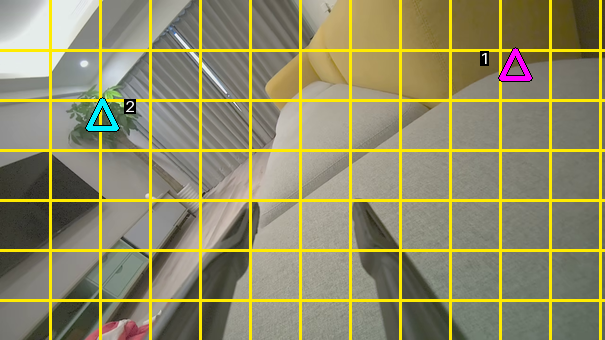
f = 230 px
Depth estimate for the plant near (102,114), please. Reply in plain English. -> Its depth is about 2.66 metres.
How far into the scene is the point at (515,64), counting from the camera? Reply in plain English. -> 0.46 metres or so.
